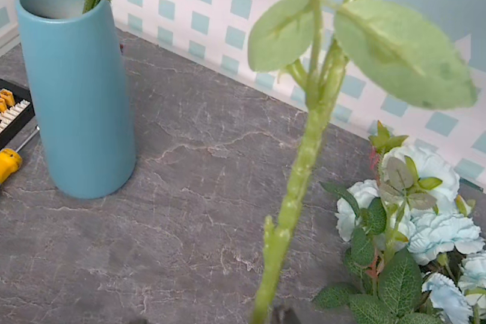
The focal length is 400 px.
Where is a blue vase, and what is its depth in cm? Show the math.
Location: (76, 72)
Opposite edges: (32, 94), (125, 75)
Apparent size = √((125 − 32)² + (94 − 75)²) = 95 px
Real size ≈ 8.3 cm
Depth = focal length × real size / apparent size = 400 × 8.3 / 95 = 34.9 cm
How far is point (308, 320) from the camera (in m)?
0.394
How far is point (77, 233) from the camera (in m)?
0.427
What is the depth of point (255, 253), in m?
0.433
